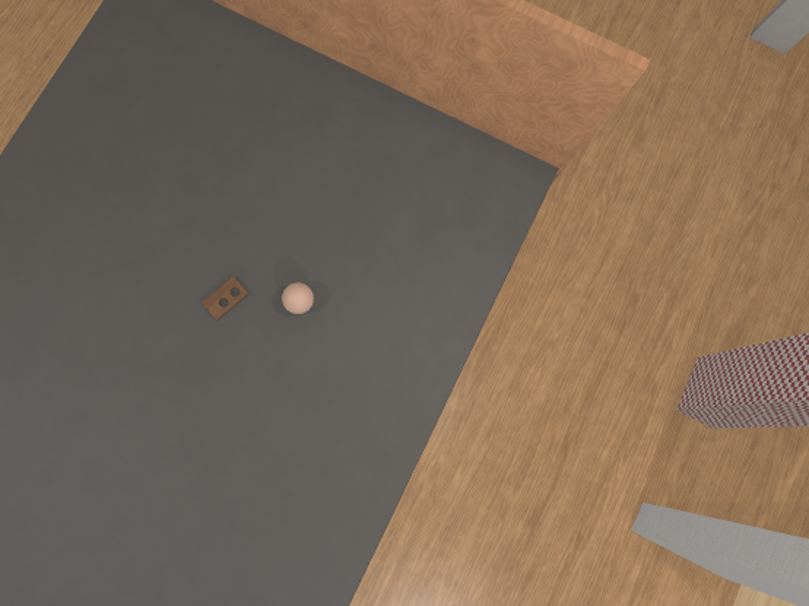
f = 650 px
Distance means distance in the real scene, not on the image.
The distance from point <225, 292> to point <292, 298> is 13.6cm.
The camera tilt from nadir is 13 deg.
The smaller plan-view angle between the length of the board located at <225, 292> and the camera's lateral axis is 42 deg.
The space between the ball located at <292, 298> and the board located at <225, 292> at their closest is 6.7cm.
